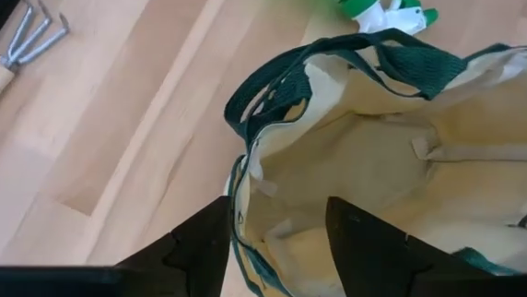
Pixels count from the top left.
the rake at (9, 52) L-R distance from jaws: Left by 8.5 in
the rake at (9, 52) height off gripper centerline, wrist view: Up by 2.1 in
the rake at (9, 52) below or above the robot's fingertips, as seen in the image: Above
